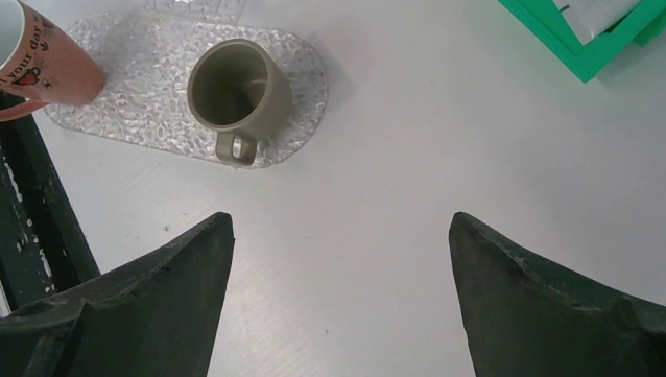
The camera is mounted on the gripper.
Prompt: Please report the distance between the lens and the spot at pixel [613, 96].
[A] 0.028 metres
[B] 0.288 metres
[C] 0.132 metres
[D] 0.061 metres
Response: [B]

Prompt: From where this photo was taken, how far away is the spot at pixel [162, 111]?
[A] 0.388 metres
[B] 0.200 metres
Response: [A]

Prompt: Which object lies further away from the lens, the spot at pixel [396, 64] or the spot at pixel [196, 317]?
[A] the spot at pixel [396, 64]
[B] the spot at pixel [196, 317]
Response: [A]

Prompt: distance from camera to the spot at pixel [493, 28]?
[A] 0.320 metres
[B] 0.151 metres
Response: [A]

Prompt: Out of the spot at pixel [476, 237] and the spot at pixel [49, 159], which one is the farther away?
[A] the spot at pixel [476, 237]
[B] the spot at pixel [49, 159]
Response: [B]

